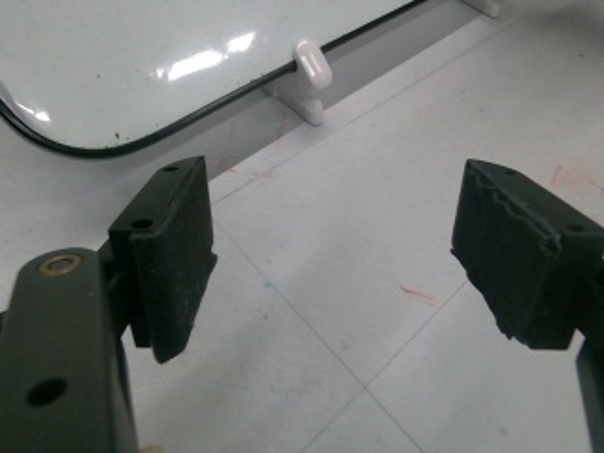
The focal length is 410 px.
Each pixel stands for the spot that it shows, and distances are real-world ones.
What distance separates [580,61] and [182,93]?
254mm

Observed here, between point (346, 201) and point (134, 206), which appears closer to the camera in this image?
point (134, 206)

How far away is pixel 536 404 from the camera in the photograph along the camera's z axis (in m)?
0.140

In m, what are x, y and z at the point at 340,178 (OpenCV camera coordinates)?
(0.018, -0.022, 0.187)

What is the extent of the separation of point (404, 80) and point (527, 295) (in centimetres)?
17.8

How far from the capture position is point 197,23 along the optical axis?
0.157m

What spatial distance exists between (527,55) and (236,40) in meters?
0.195

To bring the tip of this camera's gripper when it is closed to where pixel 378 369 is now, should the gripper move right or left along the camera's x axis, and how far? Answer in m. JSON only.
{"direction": "right", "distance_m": 0.020}

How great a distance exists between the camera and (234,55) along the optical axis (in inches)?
6.51

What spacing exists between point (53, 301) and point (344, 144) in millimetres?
154

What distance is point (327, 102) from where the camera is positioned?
8.40 inches

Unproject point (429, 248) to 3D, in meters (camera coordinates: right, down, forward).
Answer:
(0.054, 0.009, 0.171)

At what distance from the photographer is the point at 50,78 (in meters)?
0.133

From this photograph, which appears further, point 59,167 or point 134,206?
point 59,167

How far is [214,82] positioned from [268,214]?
0.057 meters

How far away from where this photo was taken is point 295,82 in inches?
7.45

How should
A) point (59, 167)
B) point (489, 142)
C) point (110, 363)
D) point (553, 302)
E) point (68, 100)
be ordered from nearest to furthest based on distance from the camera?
point (110, 363)
point (553, 302)
point (68, 100)
point (59, 167)
point (489, 142)

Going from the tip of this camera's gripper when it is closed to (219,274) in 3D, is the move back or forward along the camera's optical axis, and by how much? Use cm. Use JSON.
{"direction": "forward", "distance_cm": 4.8}

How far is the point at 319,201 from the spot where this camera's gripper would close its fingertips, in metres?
0.071

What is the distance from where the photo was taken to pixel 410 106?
218mm

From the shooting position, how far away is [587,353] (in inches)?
2.88

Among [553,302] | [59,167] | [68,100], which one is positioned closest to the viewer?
[553,302]

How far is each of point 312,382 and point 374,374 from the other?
2.2 cm

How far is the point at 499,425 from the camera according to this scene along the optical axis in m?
0.135

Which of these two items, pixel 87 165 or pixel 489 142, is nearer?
pixel 87 165

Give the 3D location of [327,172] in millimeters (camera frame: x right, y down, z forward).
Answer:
(12, -25, 188)

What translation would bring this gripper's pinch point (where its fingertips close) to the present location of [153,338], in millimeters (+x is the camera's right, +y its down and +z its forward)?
(-37, 27, -25)
